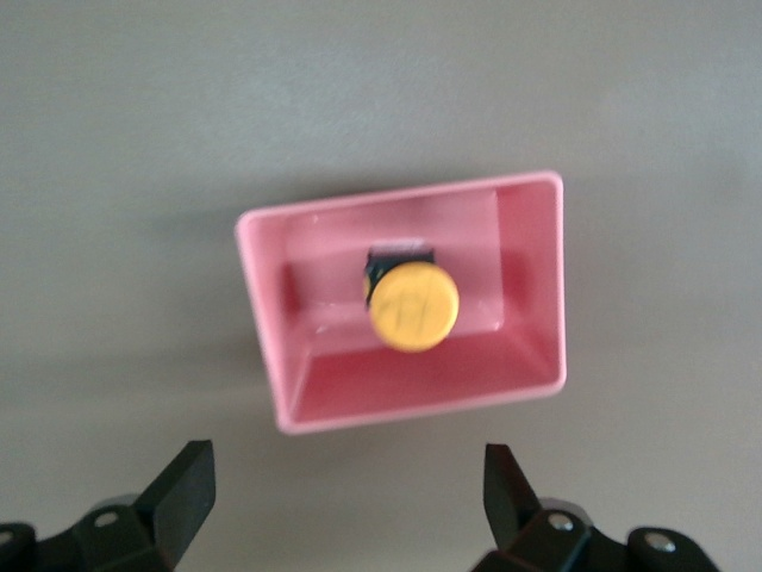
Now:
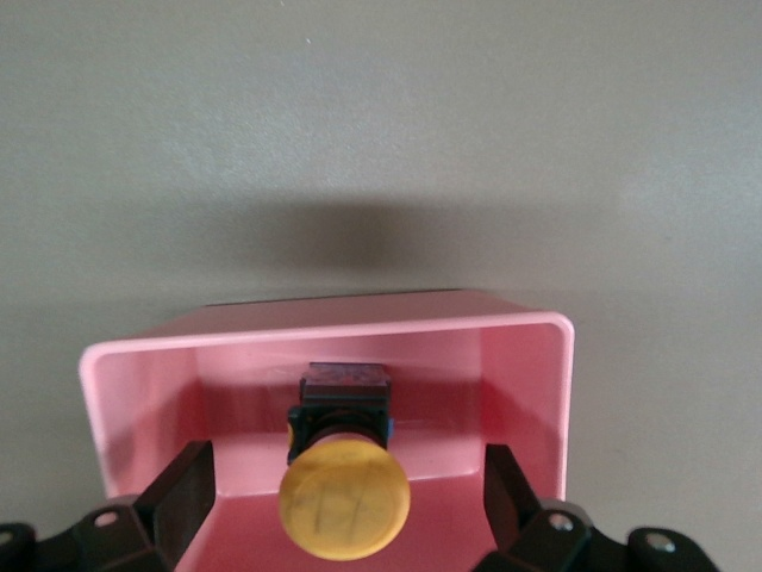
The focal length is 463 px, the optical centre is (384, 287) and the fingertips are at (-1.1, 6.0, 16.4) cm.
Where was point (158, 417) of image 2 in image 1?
[279, 278]
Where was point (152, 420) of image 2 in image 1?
[276, 278]
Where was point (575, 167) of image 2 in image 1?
[564, 78]
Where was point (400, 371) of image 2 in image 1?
[440, 248]
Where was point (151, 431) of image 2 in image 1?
[276, 287]
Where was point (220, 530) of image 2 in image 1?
[316, 373]
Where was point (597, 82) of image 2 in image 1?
[578, 8]
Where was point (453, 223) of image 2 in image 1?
[472, 128]
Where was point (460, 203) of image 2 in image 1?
[476, 112]
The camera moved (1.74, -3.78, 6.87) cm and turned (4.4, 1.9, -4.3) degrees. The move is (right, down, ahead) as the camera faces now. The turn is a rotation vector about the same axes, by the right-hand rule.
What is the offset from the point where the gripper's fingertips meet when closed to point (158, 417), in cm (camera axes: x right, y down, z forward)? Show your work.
Match in image 1: (279, 278)
Lens distortion: small
Without the rotation = (279, 278) rotated by (-4.4, -1.9, 4.3) degrees = (262, 305)
Parallax in y = 305 - 417 = -112 px
Pixels from centre = 305 - 287 = 18 px
Depth = (focal length * move down - pixels from centre * move ahead) / parallax = (463 * (-3.78) - 18 * 6.87) / (-112) = (-1750.14 - 123.66) / (-112) = -1873.8 / (-112) = 16.7 cm
Right of the camera = (x - centre x) * depth / focal length = (158 - 384) * 16.7 / 463 = -8.2 cm
Down from the camera = (y - centre y) * depth / focal length = (417 - 287) * 16.7 / 463 = 4.7 cm
From the fingertips = (right, down, depth) - fingertips = (-8.2, 4.7, 16.7) - (-1.1, 6.0, 16.4) = (-7.1, -1.3, 0.3) cm
Between the fingers? no
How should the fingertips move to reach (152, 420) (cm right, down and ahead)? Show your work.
Match in image 1: (276, 278)
Lens distortion: small
Without the rotation = (276, 278) rotated by (-4.4, -1.9, 4.3) degrees = (259, 305)
Parallax in y = 305 - 420 = -115 px
Pixels from centre = 305 - 287 = 18 px
Depth = (focal length * move down - pixels from centre * move ahead) / parallax = (463 * (-3.78) - 18 * 6.87) / (-115) = (-1750.14 - 123.66) / (-115) = -1873.8 / (-115) = 16.3 cm
Right of the camera = (x - centre x) * depth / focal length = (152 - 384) * 16.3 / 463 = -8.2 cm
Down from the camera = (y - centre y) * depth / focal length = (420 - 287) * 16.3 / 463 = 4.7 cm
From the fingertips = (right, down, depth) - fingertips = (-8.2, 4.7, 16.3) - (-1.1, 6.0, 16.4) = (-7.1, -1.3, -0.1) cm
Between the fingers? no
